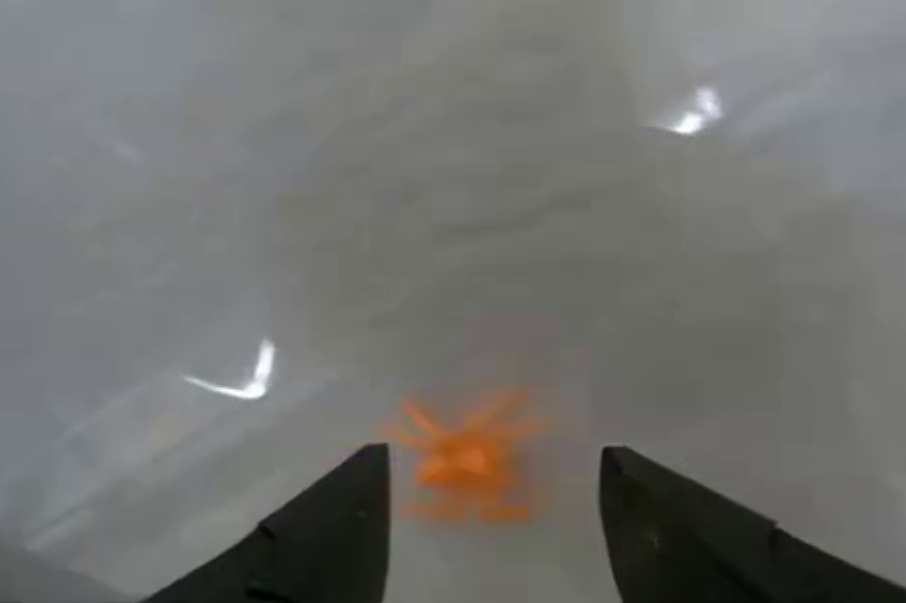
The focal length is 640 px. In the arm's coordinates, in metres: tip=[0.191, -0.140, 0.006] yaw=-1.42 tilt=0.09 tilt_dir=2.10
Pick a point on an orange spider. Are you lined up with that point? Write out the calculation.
Orange spider: pixel (463, 459)
Where the gripper would land: (498, 431)
Offset right in the picture ~ -0.007 m
Offset up in the picture ~ -0.006 m
Picture right, in the arm's axes = (cos(yaw), sin(yaw)) = (cos(-1.42), sin(-1.42)) = (0.150, -0.989)
Picture up, in the arm's axes = (-sin(yaw), cos(yaw)) = (0.989, 0.150)
Move = offset right * picture right + offset up * picture up = -0.007 * (0.150, -0.989) + (-0.006) * (0.989, 0.150) = (-0.007, 0.006) m
New position = tip + move = (0.191, -0.140) + (-0.007, 0.006) = (0.184, -0.134) m
Distance to move = sqrt((-0.007)**2 + 0.006**2) = 0.009 m
Lined up (within 0.02 m)? 0.009 < 0.02, so yes
